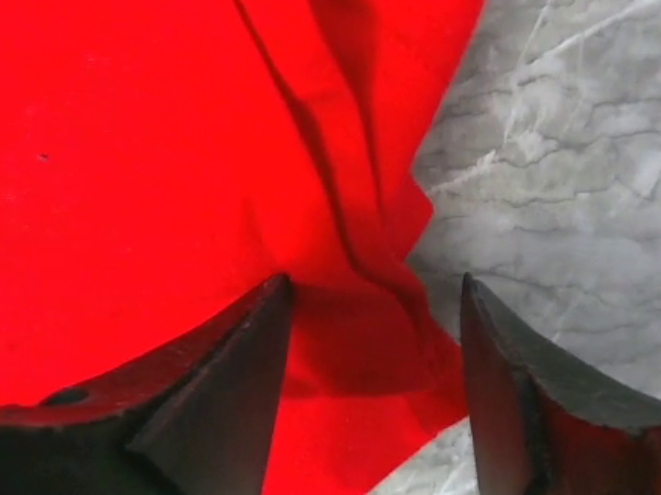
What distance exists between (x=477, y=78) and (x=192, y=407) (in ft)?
0.303

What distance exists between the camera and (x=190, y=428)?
0.267 ft

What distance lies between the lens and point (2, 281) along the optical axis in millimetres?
171

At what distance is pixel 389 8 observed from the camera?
125mm

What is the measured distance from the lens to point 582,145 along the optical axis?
0.430 feet

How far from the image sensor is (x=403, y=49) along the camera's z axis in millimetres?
128

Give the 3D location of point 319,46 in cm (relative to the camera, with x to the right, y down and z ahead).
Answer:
(-0.2, -4.4, 12.9)

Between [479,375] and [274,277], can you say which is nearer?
[479,375]

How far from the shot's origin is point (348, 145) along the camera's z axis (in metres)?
0.137

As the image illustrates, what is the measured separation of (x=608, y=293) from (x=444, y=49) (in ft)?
0.238

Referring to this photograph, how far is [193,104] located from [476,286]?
0.078 metres

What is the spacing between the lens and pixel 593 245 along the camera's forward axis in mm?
139

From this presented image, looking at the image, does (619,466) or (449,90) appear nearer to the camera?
(619,466)

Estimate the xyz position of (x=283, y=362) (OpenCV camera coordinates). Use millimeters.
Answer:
(-10, 26, 140)

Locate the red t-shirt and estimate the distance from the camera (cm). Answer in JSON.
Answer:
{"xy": [94, 129], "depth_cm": 15.0}

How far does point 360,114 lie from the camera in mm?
134

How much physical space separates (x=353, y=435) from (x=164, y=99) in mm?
102

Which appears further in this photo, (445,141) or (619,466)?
(445,141)
